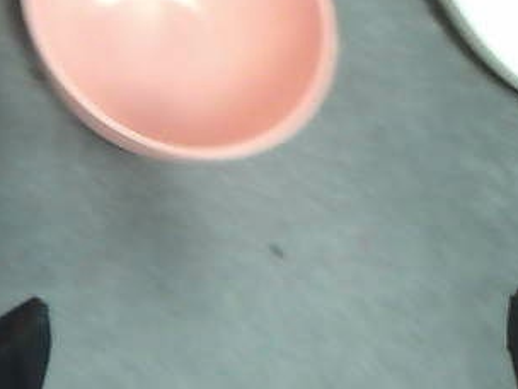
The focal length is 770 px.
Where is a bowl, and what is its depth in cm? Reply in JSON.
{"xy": [179, 19], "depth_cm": 34.4}
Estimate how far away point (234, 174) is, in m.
0.34
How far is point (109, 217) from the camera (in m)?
0.31
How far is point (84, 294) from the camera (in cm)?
30.0
